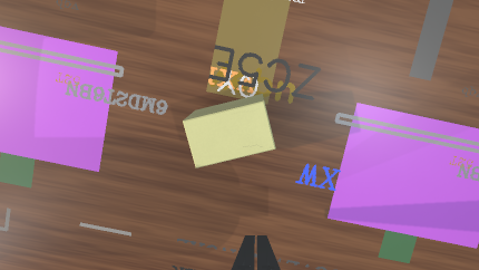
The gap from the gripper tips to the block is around 52 mm.
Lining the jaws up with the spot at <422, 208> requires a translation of 88 mm right and 2 mm up.
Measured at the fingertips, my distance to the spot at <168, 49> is 98 mm.
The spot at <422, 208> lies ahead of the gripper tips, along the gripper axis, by 24 mm.
